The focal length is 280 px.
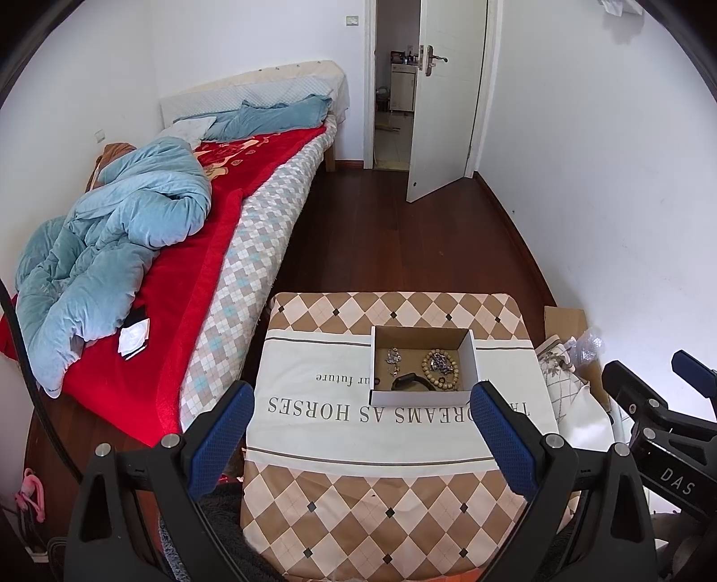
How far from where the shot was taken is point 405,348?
0.52 m

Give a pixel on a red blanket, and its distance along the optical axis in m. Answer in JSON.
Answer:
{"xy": [188, 287], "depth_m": 0.555}

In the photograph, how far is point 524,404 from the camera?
440 millimetres

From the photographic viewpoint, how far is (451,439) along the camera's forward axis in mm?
408

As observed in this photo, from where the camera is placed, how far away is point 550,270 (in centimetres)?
112.2

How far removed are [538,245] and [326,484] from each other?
146.2 centimetres

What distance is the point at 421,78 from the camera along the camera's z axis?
108.9cm

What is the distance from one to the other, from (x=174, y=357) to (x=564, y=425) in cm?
103.1

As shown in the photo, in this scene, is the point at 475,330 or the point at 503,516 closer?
the point at 503,516

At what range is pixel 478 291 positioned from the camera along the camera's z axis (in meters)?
1.23

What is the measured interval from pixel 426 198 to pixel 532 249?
0.82m

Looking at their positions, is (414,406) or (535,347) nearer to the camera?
(414,406)

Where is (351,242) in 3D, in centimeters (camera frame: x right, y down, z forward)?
(-4.8, -32.5, 144.8)

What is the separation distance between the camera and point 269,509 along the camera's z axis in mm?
327

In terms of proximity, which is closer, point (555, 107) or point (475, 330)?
point (475, 330)

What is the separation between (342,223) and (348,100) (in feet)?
3.40

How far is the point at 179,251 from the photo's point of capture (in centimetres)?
64.5

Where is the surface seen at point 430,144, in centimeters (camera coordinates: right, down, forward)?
(45.3, -101.9, 151.0)
